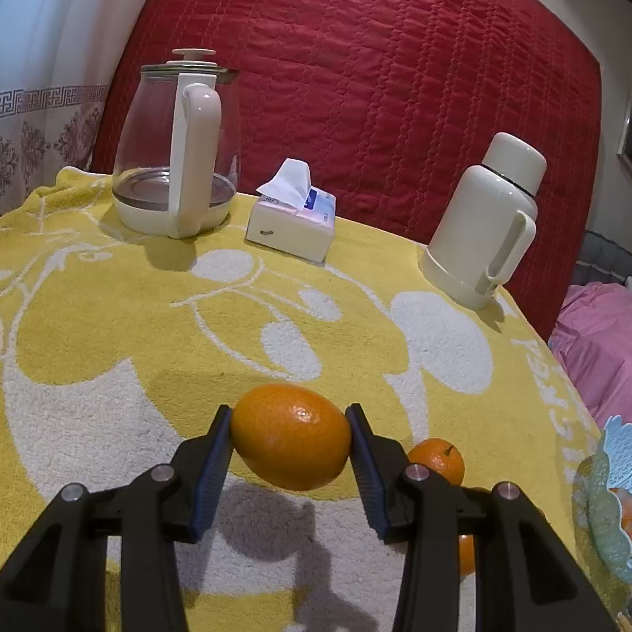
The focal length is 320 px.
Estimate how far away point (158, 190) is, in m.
0.283
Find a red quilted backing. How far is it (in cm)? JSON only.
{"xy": [391, 93], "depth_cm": 67.3}
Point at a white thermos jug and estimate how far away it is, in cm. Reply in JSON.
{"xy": [485, 232], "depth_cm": 33.5}
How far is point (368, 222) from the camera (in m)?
0.840
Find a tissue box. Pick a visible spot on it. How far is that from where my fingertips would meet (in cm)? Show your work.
Where the fingertips would meet: pixel (289, 414), depth ≈ 13.1 cm
Tissue box: pixel (305, 232), depth ≈ 33.3 cm
Forward = object depth - fingertip depth = 33.3 - 13.1 = 20.2 cm
Right of the fingertips ≈ 1.8 cm
Down from the fingertips ≈ -14.3 cm
Distance = sqrt(forward^2 + right^2 + down^2) = sqrt(20.2^2 + 1.8^2 + (-14.3)^2) = 24.8 cm
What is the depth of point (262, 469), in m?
0.105
